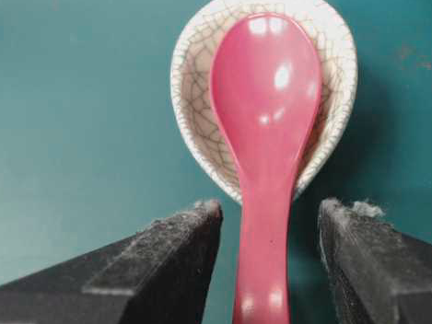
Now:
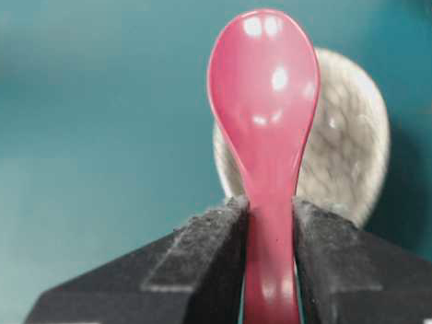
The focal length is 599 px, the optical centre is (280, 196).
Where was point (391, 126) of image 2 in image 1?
[359, 67]
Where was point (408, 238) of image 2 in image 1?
[371, 182]
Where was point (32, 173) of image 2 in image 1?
out of view
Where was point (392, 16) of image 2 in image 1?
out of view
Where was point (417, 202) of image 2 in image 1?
[383, 145]
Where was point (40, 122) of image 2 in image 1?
out of view
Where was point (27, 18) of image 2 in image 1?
out of view
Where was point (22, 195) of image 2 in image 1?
out of view
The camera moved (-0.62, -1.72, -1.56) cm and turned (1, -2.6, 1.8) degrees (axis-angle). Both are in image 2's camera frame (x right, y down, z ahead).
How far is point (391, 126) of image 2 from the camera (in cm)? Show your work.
Match in image 1: (359, 67)
Lens distortion: small
Corrected for the turn = (359, 67) rotated by (-1, 2.6, -1.8) degrees = (383, 74)
Parallax in y = 74 - 126 = -52 px
Pixels from centre = 74 - 196 = -122 px
Depth = (focal length * move down - pixels from centre * move ahead) / parallax = (599 * (-1.72) - (-122) * (-1.56)) / (-52) = (-1030.28 - 190.32) / (-52) = -1220.6 / (-52) = 23.5 cm
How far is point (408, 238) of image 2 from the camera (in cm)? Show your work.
Match in image 1: (371, 182)
Lens distortion: small
Corrected for the turn = (371, 182) rotated by (-1, 2.6, -1.8) degrees = (399, 189)
Parallax in y = 189 - 238 = -49 px
Pixels from centre = 189 - 196 = -7 px
Depth = (focal length * move down - pixels from centre * move ahead) / parallax = (599 * (-1.72) - (-7) * (-1.56)) / (-49) = (-1030.28 - 10.92) / (-49) = -1041.2 / (-49) = 21.2 cm
